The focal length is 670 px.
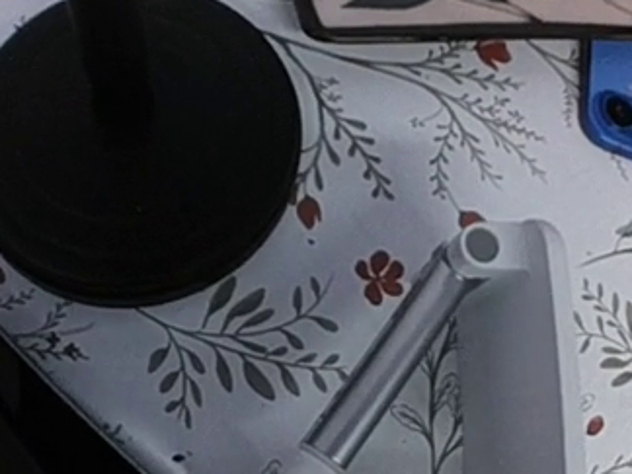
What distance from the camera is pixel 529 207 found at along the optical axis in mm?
229

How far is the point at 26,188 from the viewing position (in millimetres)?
188

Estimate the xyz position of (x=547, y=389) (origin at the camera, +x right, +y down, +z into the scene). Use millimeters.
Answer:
(55, 36, 148)

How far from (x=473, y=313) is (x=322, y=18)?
11.0cm

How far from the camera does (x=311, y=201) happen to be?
217 millimetres

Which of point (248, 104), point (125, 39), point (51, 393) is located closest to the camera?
point (125, 39)

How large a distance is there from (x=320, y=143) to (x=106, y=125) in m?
0.072

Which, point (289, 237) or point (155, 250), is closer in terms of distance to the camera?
point (155, 250)

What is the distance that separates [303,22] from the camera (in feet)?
0.713

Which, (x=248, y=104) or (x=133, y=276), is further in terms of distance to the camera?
(x=248, y=104)

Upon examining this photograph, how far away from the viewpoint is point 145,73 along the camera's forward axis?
17.8 centimetres

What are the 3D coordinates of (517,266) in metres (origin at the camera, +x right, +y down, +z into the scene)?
(0.050, 0.007, 0.161)

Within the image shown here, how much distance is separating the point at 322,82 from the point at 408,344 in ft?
0.359

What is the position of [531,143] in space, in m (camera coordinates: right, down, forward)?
(0.080, -0.035, 0.239)

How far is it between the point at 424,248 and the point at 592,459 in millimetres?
93

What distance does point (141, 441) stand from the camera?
0.607ft

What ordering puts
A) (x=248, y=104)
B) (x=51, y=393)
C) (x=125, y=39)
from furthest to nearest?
(x=248, y=104)
(x=51, y=393)
(x=125, y=39)

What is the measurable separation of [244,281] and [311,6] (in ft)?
0.315

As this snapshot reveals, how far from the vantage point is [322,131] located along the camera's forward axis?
0.742ft

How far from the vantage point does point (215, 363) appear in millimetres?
196

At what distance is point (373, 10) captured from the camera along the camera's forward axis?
0.227m

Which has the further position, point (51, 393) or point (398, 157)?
point (398, 157)

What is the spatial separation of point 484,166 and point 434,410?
88 mm
